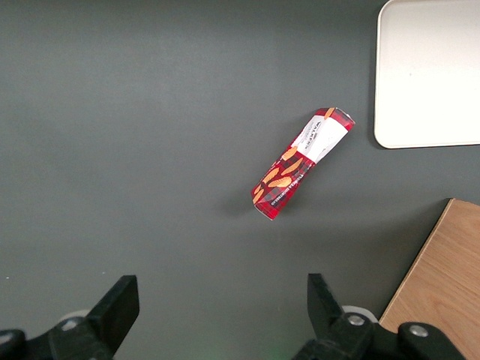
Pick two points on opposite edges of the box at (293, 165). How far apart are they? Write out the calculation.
Real size: about 21.1 cm
Edge pixels: (257, 209), (341, 110)
Apparent size = sqrt((341 - 257)^2 + (209 - 110)^2) = 130 px
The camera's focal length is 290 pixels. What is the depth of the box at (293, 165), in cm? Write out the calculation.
Distance from the camera = focal length * real size / apparent size = 290 * 21.1 / 130 = 47.1 cm
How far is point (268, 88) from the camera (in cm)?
55.2
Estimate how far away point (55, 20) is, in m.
0.532
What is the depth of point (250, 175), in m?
0.583
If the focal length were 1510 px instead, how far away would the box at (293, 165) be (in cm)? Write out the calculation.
Distance from the camera = focal length * real size / apparent size = 1510 * 21.1 / 130 = 245.1 cm
